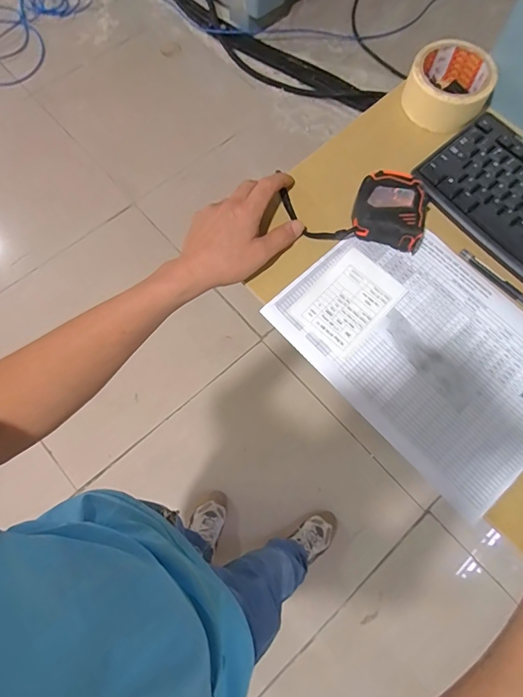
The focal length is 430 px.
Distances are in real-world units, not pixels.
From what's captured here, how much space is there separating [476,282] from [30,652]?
0.496 metres

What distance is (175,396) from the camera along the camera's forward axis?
4.907 ft

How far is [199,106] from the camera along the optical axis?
1.875 m

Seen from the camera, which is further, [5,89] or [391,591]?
[5,89]

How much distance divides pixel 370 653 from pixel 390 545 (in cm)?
29.7

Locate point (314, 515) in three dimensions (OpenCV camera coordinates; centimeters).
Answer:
(16.7, 52.6, 134.0)

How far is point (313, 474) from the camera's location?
1401mm

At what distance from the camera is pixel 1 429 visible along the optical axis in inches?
14.54

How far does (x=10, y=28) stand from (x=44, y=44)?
0.706 feet

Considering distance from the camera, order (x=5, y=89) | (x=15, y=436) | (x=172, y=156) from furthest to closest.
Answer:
(x=5, y=89) → (x=172, y=156) → (x=15, y=436)

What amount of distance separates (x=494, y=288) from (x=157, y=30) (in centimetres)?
222.3

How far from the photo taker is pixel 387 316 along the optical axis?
45.4 cm

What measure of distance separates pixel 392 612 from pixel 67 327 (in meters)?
1.298

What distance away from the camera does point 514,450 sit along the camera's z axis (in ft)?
1.360

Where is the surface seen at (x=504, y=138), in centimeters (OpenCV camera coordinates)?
(28.6, -24.6, 50.1)

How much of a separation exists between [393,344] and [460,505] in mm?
166

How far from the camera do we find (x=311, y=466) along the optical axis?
141.0cm

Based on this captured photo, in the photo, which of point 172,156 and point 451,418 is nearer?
point 451,418

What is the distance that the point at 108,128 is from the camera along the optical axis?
74.38 inches

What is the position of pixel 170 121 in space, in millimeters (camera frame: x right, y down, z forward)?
(-398, -996, 1870)

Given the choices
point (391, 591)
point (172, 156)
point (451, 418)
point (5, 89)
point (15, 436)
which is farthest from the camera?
point (5, 89)

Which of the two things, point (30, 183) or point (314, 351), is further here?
point (30, 183)

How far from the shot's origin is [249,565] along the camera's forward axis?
2.625 ft
